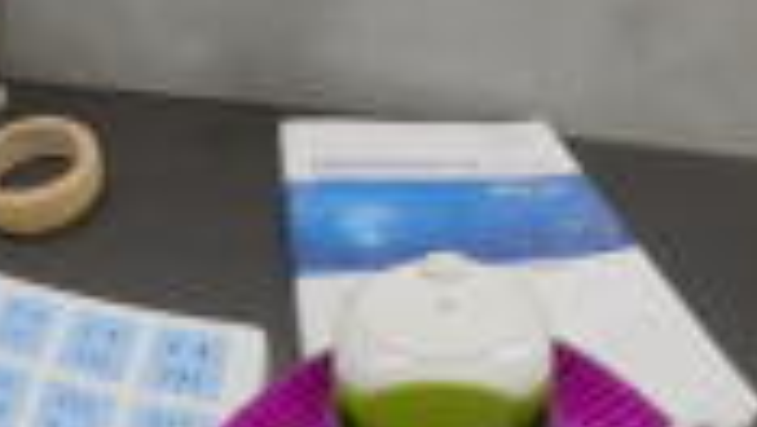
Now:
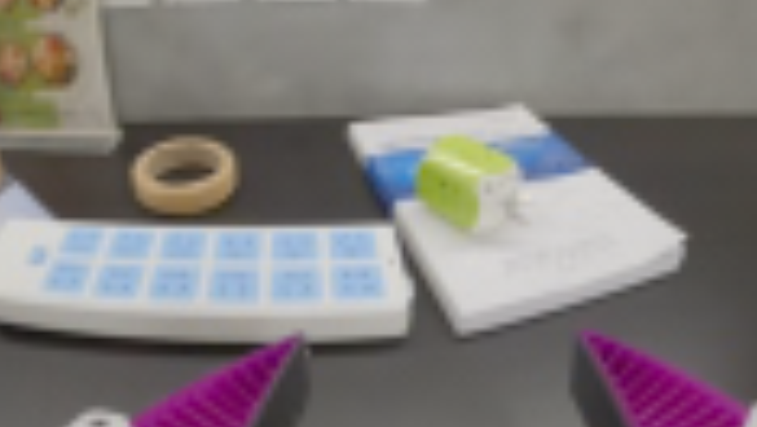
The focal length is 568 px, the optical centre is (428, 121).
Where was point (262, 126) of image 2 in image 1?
[174, 104]
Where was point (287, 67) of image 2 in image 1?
[213, 29]
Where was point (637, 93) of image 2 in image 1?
[704, 124]
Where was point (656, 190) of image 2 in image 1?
[720, 286]
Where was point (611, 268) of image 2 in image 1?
out of view
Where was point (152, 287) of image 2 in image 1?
out of view
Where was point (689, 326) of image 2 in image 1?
out of view
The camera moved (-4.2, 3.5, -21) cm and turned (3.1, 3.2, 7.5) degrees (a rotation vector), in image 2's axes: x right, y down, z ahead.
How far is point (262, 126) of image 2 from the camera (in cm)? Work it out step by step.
Same point in image 1: (174, 104)
Lens distortion: too large to triangulate
Depth ≈ 63.0 cm
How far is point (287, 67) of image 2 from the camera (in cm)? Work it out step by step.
Same point in image 1: (213, 29)
Lens distortion: too large to triangulate
Depth ≈ 62.5 cm
